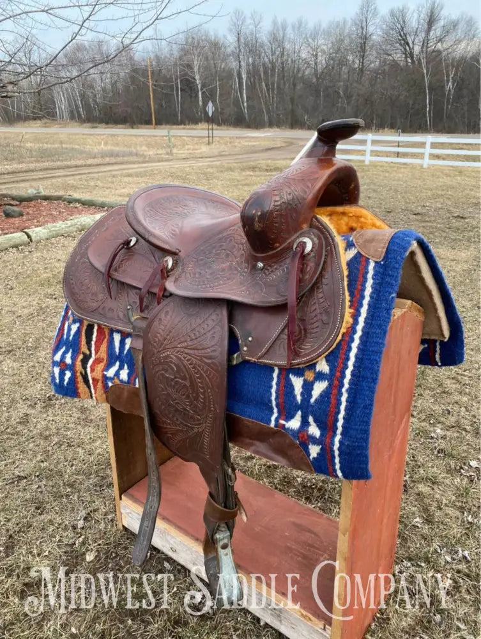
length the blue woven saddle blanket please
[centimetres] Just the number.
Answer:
73.4
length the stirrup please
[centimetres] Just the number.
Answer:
17.7
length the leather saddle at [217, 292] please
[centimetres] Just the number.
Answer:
93.6
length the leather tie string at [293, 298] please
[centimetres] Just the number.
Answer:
22.3
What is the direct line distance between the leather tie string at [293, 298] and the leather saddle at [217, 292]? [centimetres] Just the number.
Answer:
16.9
